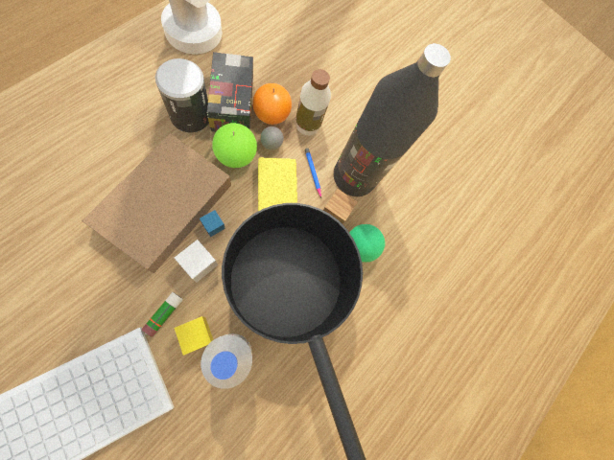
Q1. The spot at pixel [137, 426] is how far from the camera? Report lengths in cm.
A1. The distance from the camera to the spot at pixel [137, 426] comes out to 49cm.

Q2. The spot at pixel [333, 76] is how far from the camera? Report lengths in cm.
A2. The distance from the camera to the spot at pixel [333, 76] comes out to 72cm.

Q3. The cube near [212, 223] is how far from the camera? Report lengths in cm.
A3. The distance from the camera to the cube near [212, 223] comes out to 57cm.

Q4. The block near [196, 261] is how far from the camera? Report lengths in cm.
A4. The distance from the camera to the block near [196, 261] comes out to 53cm.

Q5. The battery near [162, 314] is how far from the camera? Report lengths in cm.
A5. The distance from the camera to the battery near [162, 314] comes out to 53cm.

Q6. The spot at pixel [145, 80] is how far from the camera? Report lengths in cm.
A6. The distance from the camera to the spot at pixel [145, 80] comes out to 65cm.

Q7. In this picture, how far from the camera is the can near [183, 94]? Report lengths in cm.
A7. Seen from the camera, the can near [183, 94] lies at a depth of 54cm.

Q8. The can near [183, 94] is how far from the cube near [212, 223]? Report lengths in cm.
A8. The actual distance between the cube near [212, 223] and the can near [183, 94] is close to 21cm.

